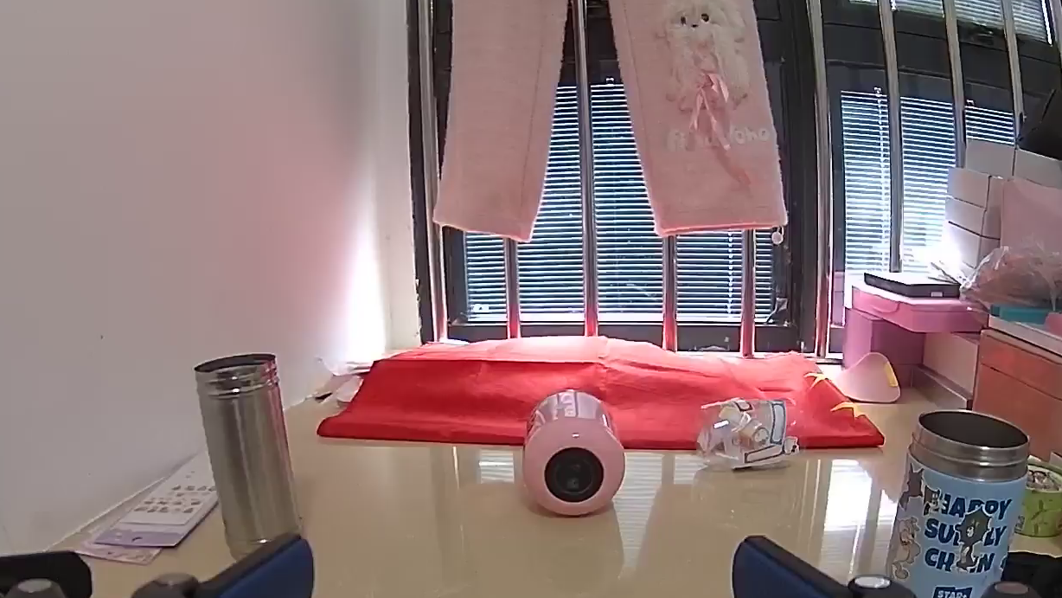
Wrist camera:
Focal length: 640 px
[request] On a mirror-reversed display of this view, which side of the blue printed tumbler would the crumpled wrapper show up on, right or left?
[reply] right
[request] Turn the picture upside down. Is the crumpled wrapper now to the left or right of the blue printed tumbler?
[reply] right
